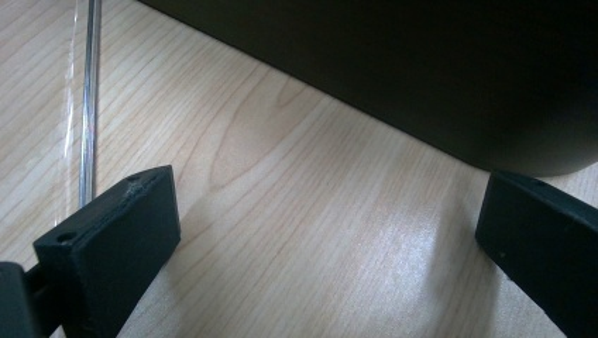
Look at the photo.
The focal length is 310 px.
The distance from the camera to point 540,302 is 6.8cm.
The distance separating point 540,302 and point 560,45 is roughly 5.5cm.
The distance of point 509,137 from point 253,323 is about 8.8cm.
Seen from the camera, point 253,323 lies at a depth of 8.5cm.
The range from the camera to point 509,137 is 8.5cm.
